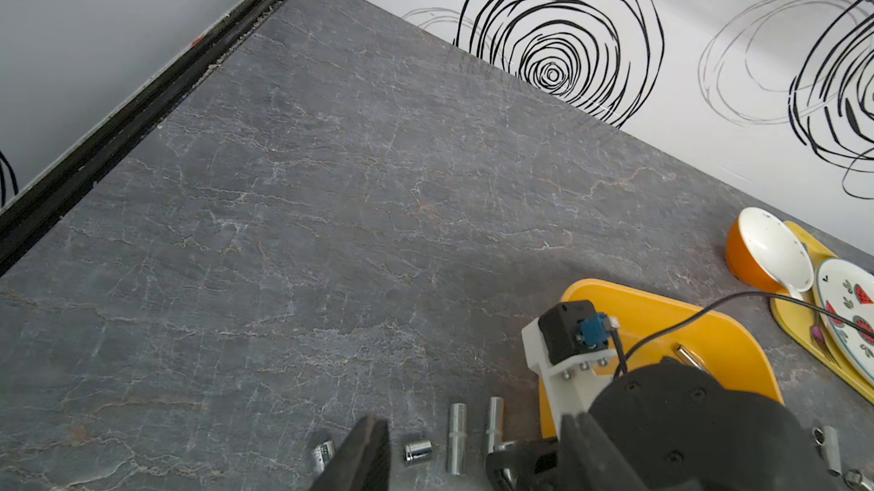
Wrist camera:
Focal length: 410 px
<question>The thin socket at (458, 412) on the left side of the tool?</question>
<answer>Yep.</answer>
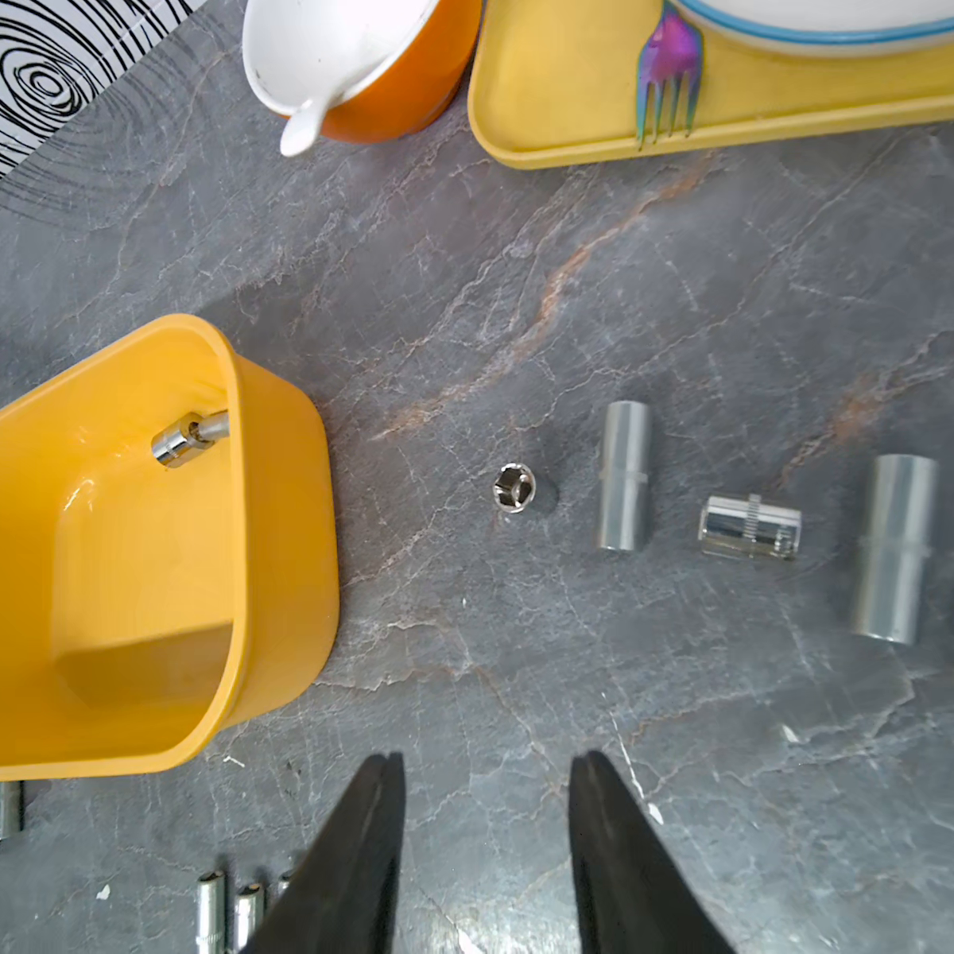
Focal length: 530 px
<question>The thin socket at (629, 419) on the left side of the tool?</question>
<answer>Nope.</answer>
